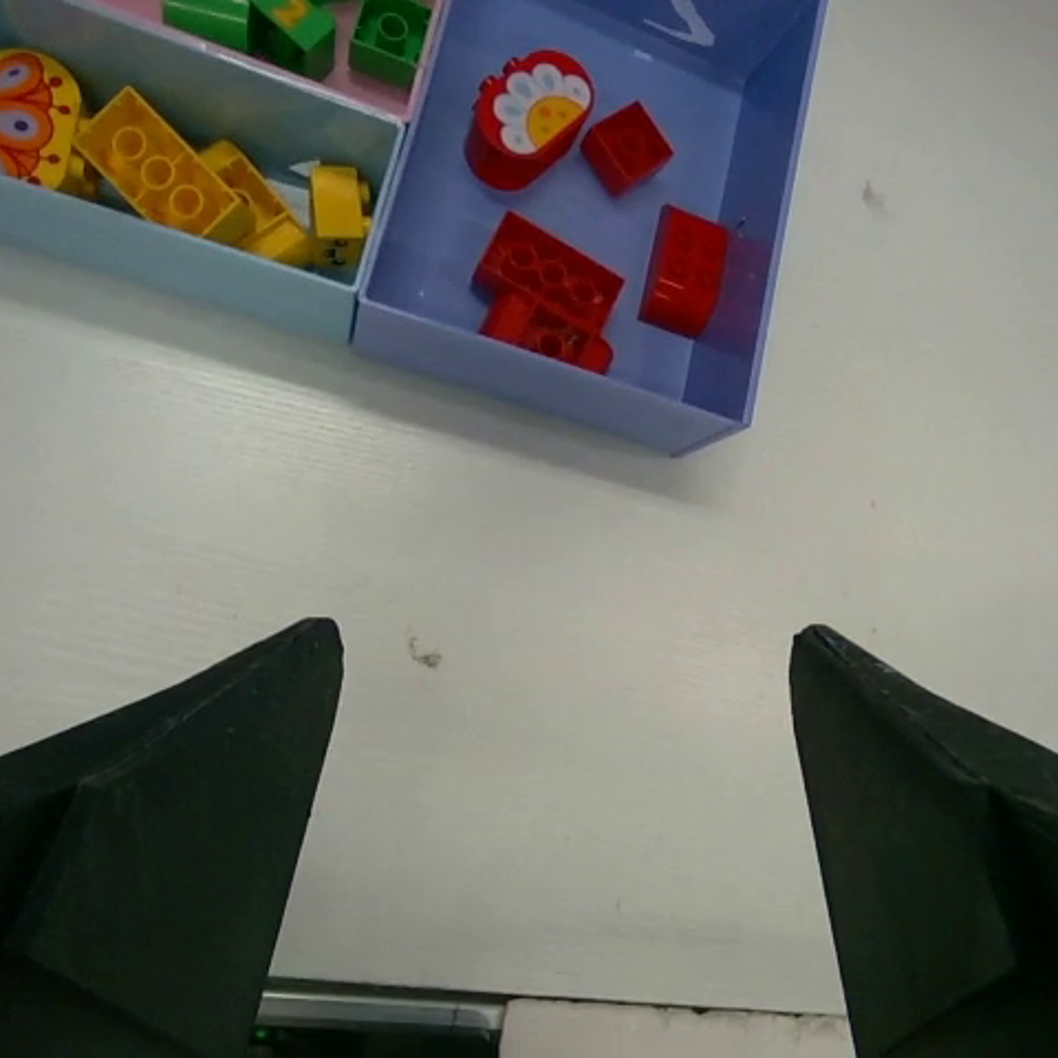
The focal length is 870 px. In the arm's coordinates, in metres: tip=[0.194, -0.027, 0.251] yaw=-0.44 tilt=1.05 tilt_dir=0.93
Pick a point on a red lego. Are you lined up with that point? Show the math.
Red lego: at (627, 148)
Going straight down, the gripper lands at: (399, 652)
Error right in the image ≈ 0.097 m
Error up in the image ≈ 0.243 m
Image right, in the arm's axes = (cos(yaw), sin(yaw)) = (cos(-0.44), sin(-0.44)) = (0.905, -0.426)
Image up, in the arm's axes = (-sin(yaw), cos(yaw)) = (0.426, 0.905)
Move = error right × image right + error up × image up = 0.097 × (0.905, -0.426) + 0.243 × (0.426, 0.905) = (0.191, 0.179) m
Target = tip + move = (0.194, -0.027) + (0.191, 0.179) = (0.385, 0.152) m
Distance to move = √(0.191² + 0.179²) = 0.262 m
Lined up (within 0.02 m)? 0.262 ≥ 0.02, so no
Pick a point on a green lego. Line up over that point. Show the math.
Green lego: at (386, 45)
Going straight down, the gripper lands at: (399, 652)
Error right in the image ≈ -0.019 m
Error up in the image ≈ 0.268 m
Image right, in the arm's axes = (cos(yaw), sin(yaw)) = (cos(-0.44), sin(-0.44)) = (0.905, -0.426)
Image up, in the arm's axes = (-sin(yaw), cos(yaw)) = (0.426, 0.905)
Move = error right × image right + error up × image up = -0.019 × (0.905, -0.426) + 0.268 × (0.426, 0.905) = (0.097, 0.251) m
Target = tip + move = (0.194, -0.027) + (0.097, 0.251) = (0.291, 0.224) m
Distance to move = √(0.097² + 0.251²) = 0.269 m
Lined up before the move (within 0.02 m)? 0.269 ≥ 0.02, so no
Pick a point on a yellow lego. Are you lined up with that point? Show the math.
Yellow lego: at (342, 221)
Going straight down, the gripper lands at: (399, 652)
Error right in the image ≈ -0.034 m
Error up in the image ≈ 0.175 m
Image right, in the arm's axes = (cos(yaw), sin(yaw)) = (cos(-0.44), sin(-0.44)) = (0.905, -0.426)
Image up, in the arm's axes = (-sin(yaw), cos(yaw)) = (0.426, 0.905)
Move = error right × image right + error up × image up = -0.034 × (0.905, -0.426) + 0.175 × (0.426, 0.905) = (0.044, 0.173) m
Target = tip + move = (0.194, -0.027) + (0.044, 0.173) = (0.238, 0.146) m
Distance to move = √(0.044² + 0.173²) = 0.179 m
Lined up (within 0.02 m)? 0.179 ≥ 0.02, so no
